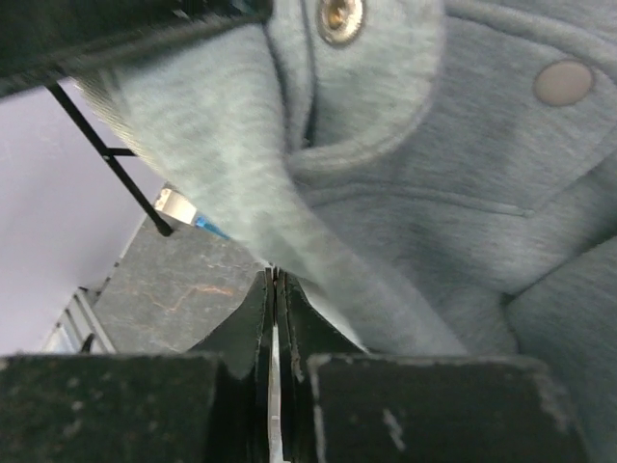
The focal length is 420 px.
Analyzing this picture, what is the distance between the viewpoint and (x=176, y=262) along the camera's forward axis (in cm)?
56.6

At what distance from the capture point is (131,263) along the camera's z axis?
0.645 m

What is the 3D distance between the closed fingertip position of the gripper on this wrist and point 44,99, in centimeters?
63.4

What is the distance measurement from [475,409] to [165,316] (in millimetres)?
549

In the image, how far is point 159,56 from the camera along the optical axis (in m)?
0.105

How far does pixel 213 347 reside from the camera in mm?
80

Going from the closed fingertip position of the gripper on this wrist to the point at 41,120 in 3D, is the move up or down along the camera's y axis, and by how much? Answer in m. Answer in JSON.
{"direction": "up", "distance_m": 0.187}

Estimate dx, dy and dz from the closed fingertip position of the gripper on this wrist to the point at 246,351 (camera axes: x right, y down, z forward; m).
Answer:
(0.000, 0.005, -0.071)

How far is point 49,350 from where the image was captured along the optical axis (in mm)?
697

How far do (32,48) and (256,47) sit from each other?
53 mm

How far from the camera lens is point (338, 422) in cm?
3.1

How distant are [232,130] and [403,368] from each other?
8.3cm

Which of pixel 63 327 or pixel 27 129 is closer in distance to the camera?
pixel 27 129

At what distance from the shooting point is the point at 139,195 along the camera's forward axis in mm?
543

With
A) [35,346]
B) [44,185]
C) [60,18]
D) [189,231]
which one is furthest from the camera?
[35,346]

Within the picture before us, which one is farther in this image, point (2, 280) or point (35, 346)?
point (35, 346)

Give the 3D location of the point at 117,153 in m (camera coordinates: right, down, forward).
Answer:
(-0.235, -0.095, 0.497)

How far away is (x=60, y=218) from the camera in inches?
26.35

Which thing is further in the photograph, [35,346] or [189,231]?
[35,346]

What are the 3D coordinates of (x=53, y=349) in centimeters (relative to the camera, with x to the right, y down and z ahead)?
(-44.2, 20.5, 68.9)

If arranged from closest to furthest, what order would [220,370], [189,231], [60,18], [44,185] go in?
[220,370] → [60,18] → [189,231] → [44,185]

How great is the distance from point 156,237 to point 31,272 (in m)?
0.241

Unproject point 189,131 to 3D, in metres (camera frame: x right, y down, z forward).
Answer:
(-0.030, -0.025, 0.105)

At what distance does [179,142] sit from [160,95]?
0.013m

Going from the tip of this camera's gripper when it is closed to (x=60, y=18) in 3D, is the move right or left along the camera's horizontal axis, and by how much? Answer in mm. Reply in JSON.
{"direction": "left", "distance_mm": 43}

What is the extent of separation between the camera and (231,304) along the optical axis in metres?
0.467

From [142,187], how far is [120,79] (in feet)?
2.167
